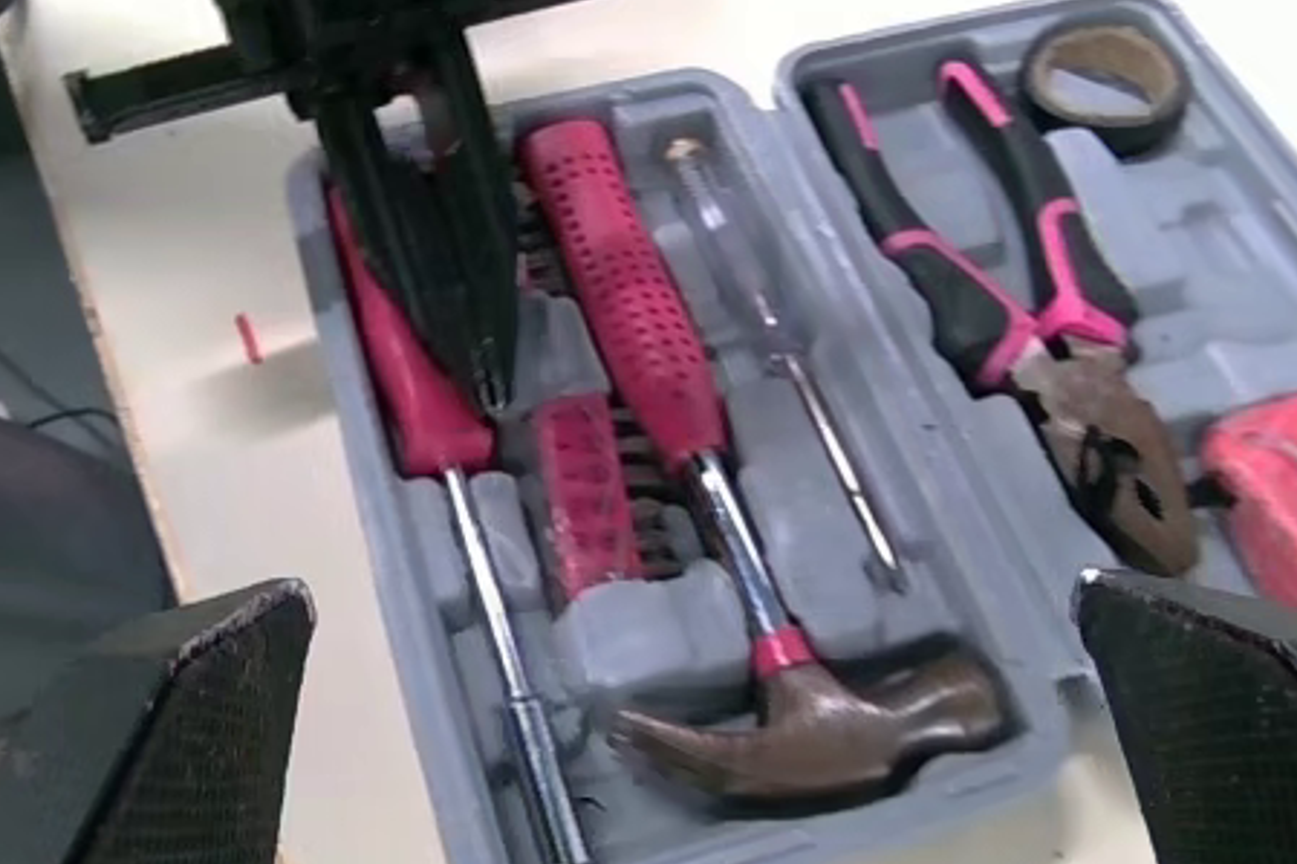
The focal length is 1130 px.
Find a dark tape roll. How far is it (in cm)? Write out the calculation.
Position in the image: (1099, 73)
Opposite edges: (1030, 53), (1185, 109)
Size in the image = √((1185 − 1030)² + (109 − 53)²) = 165 px
True size ≈ 4.2 cm
Depth = focal length × true size ÷ size in the image = 1130 × 4.2 ÷ 165 = 28.8 cm
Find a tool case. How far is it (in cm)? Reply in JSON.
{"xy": [1278, 275], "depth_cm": 26.9}
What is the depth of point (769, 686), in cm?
21.6
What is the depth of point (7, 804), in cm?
6.3
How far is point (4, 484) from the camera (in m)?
0.376
